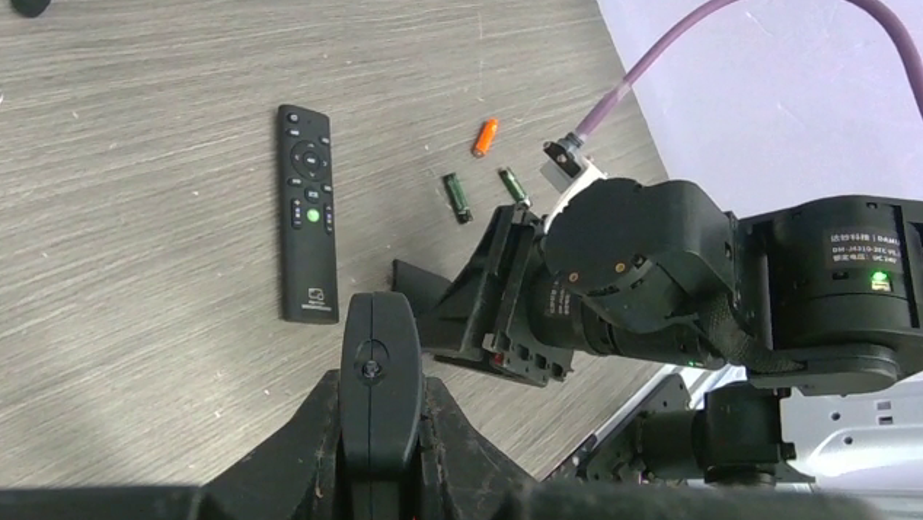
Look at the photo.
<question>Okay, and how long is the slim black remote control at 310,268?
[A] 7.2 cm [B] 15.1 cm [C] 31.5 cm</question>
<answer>[B]</answer>
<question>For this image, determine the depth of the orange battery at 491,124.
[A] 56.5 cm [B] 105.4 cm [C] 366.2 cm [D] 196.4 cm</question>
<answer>[A]</answer>
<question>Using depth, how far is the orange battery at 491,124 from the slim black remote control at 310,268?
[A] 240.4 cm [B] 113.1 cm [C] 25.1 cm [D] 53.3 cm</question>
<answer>[C]</answer>
